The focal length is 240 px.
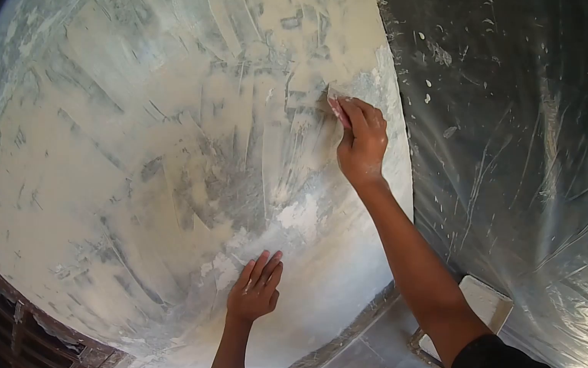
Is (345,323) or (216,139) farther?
(345,323)

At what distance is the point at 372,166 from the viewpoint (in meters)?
0.336

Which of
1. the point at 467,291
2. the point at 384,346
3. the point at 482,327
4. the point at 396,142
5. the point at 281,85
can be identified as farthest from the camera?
the point at 384,346

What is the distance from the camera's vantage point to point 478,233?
1.698 ft

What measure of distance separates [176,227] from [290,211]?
21.2cm

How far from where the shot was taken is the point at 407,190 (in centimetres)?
67.3

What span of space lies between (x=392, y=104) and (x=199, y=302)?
593 mm

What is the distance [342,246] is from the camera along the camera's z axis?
1.914 ft

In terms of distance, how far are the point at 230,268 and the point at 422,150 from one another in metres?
0.532

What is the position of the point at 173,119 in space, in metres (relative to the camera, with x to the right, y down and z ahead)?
(-0.157, -0.085, 0.269)

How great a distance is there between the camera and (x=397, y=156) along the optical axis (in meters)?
0.557

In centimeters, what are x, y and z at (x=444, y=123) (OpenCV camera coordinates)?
(32.1, -13.4, 41.8)

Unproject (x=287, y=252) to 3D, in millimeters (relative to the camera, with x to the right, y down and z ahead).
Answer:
(-16, 143, 482)

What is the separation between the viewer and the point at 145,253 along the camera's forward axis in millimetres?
308

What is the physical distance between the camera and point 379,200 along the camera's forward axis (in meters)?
0.328

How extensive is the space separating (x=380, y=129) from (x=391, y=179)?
0.297m

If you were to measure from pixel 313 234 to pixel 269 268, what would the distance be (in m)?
0.121

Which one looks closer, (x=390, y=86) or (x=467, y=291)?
(x=390, y=86)

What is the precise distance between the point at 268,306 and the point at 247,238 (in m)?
0.165

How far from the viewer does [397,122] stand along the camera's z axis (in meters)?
0.505

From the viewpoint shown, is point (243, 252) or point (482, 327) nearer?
point (482, 327)

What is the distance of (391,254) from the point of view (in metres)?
0.318

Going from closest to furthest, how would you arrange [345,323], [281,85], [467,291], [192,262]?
[281,85], [192,262], [467,291], [345,323]
